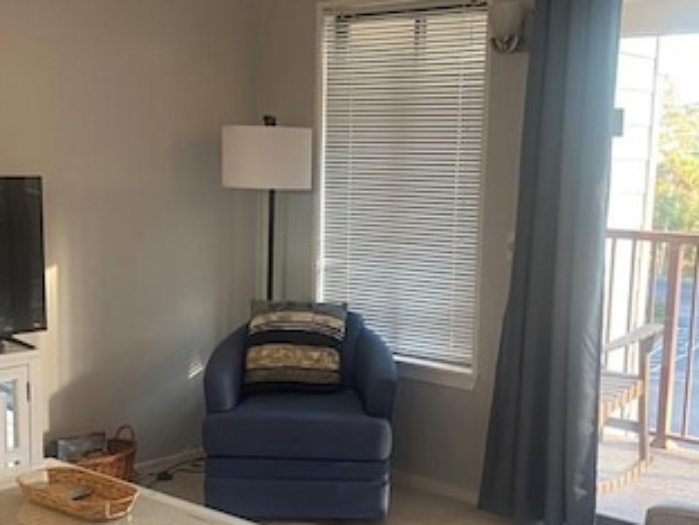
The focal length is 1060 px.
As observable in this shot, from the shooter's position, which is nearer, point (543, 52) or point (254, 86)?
point (543, 52)

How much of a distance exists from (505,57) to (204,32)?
1454 mm

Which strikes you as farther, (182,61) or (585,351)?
(182,61)

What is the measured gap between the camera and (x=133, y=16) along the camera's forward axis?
15.3ft

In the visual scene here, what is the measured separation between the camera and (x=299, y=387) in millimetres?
4557

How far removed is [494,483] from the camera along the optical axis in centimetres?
432

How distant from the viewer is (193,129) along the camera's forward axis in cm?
498

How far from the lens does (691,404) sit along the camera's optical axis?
497 cm

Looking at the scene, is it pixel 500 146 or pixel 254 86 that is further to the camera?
pixel 254 86

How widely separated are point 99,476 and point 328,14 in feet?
8.99

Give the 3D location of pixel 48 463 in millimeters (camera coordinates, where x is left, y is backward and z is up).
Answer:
(963, -3333, -641)

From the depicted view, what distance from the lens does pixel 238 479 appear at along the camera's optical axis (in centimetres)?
416

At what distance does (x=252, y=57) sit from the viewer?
5.25m

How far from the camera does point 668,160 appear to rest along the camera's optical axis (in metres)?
4.43

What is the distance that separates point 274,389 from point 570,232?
1.43m

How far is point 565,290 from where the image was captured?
406 cm

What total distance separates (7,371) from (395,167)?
1948 millimetres

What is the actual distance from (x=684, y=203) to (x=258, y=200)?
6.56ft

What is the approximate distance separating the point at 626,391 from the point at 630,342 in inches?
11.4

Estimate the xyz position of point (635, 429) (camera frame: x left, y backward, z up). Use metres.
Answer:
(-1.37, -5.01, -0.80)

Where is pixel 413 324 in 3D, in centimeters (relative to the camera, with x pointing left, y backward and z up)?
(-29, -483, -28)
